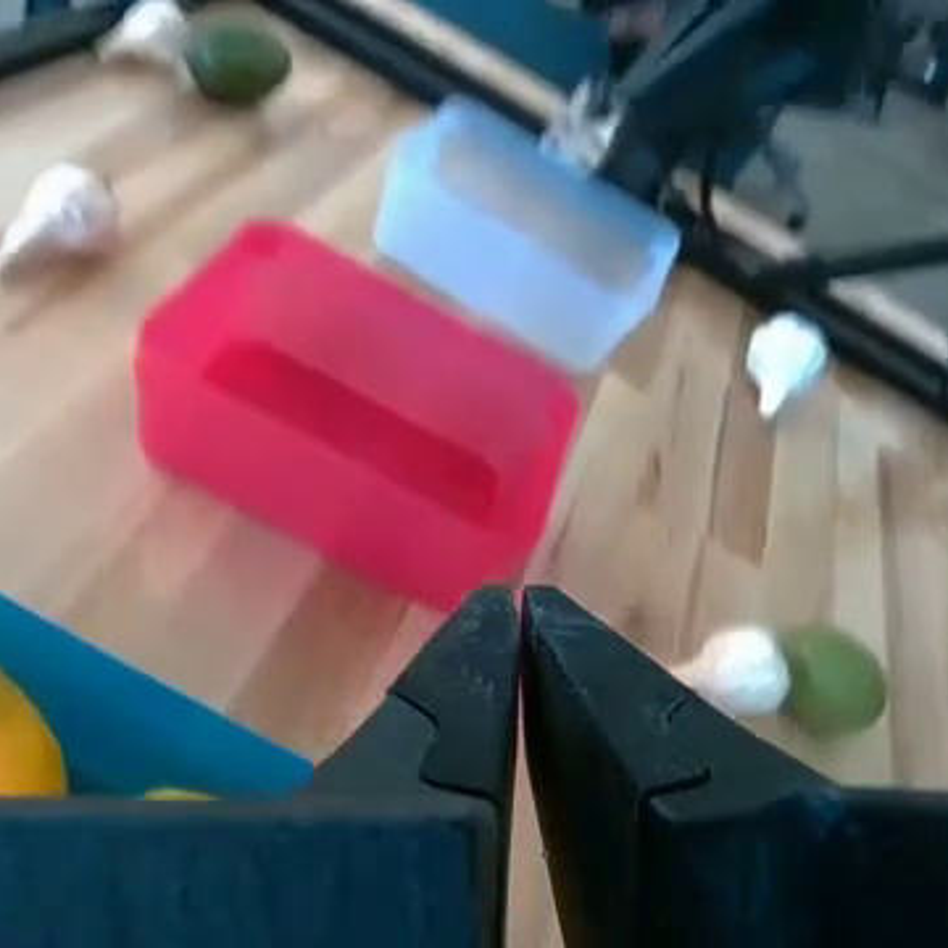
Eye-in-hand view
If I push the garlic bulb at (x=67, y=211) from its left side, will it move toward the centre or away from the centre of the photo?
toward the centre
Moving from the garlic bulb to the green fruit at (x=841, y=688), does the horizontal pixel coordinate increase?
yes
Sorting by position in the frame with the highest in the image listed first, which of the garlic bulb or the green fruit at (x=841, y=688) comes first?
the garlic bulb
